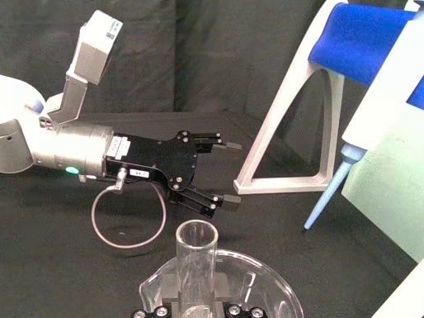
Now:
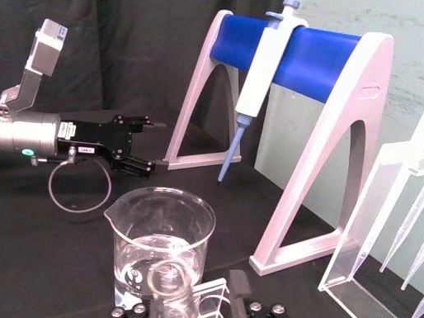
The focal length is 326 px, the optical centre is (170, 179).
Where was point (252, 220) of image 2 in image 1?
[345, 281]
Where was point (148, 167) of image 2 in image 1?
[213, 203]
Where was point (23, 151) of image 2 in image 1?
[67, 169]
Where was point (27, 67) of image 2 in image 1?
[70, 73]
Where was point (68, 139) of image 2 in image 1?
[118, 158]
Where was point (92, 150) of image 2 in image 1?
[146, 174]
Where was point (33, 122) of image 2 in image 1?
[80, 136]
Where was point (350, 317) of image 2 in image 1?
out of view
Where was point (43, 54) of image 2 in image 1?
[87, 57]
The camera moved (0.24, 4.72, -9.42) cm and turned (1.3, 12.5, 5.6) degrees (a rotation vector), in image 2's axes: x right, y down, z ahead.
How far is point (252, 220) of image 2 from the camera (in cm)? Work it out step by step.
Same point in image 1: (345, 281)
Lens distortion: small
Corrected for the turn = (345, 281) rotated by (-1.3, -12.5, -5.6) degrees = (271, 267)
Shift in y = 267 - 220 = 47 px
Pixels from centre = 267 - 179 = 88 px
Depth = (focal length * move down - pixels from centre * move ahead) / shift = (326 * 4.72 - 88 * (-9.42)) / 47 = (1538.72 - (-828.96)) / 47 = 2367.68 / 47 = 50.4 cm
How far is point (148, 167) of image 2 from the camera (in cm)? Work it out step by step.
Same point in image 1: (213, 203)
Lens distortion: small
Corrected for the turn = (213, 203) rotated by (-1.3, -12.5, -5.6) degrees = (144, 209)
Shift in y = 209 - 167 = 42 px
Pixels from centre = 209 - 179 = 30 px
Depth = (focal length * move down - pixels from centre * move ahead) / shift = (326 * 4.72 - 30 * (-9.42)) / 42 = (1538.72 - (-282.6)) / 42 = 1821.32 / 42 = 43.4 cm
